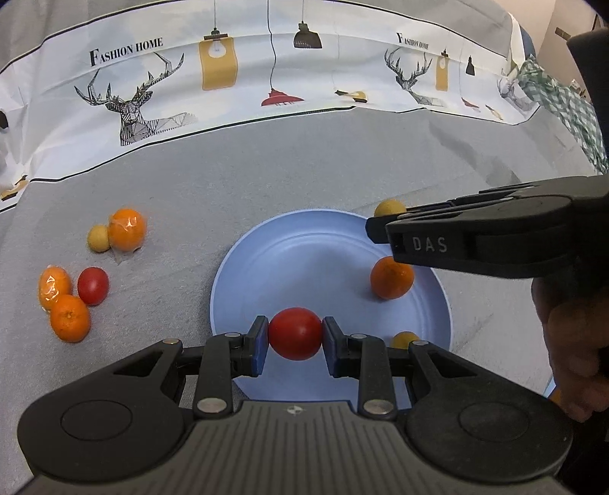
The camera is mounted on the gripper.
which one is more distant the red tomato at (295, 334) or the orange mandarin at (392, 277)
The orange mandarin

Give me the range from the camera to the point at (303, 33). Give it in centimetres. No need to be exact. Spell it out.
Forty-one centimetres

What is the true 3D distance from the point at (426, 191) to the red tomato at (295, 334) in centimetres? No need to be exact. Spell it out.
Thirty-one centimetres

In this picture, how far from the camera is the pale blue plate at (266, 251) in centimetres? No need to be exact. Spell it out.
Twenty-five centimetres

